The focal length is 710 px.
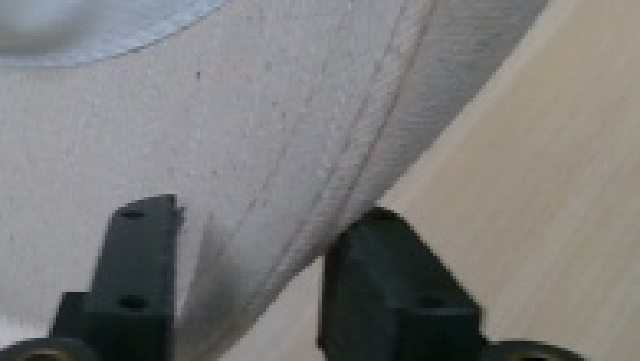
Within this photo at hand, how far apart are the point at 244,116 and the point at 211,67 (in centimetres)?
1.1

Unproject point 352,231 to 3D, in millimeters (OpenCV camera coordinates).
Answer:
(4, 8, 106)

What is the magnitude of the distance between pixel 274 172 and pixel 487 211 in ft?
0.562

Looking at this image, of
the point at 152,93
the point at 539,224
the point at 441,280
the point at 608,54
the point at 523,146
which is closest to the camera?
the point at 441,280

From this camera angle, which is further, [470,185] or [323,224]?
[470,185]

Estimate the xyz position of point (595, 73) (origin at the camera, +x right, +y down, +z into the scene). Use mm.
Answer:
(109, -42, 315)

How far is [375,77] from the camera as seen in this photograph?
9.8 centimetres

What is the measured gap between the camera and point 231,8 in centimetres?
11.4

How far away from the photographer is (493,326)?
0.780 ft

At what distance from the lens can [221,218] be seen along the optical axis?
0.394 ft

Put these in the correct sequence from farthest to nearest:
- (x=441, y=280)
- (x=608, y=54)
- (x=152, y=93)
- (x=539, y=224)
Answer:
(x=608, y=54)
(x=539, y=224)
(x=152, y=93)
(x=441, y=280)

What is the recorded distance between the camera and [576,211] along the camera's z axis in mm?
268

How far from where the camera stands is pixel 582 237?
10.24 inches

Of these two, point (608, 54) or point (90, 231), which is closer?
point (90, 231)

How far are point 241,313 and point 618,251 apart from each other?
0.578 ft

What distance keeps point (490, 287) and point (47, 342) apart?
0.196m

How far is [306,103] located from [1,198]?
82 millimetres

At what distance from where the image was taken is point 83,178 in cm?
13.9

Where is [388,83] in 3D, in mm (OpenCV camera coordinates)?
(8, -12, 98)

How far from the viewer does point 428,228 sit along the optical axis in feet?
0.868

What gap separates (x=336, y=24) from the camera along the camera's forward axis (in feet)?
0.333

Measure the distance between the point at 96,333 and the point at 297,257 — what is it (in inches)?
1.64

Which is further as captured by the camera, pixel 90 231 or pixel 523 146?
pixel 523 146
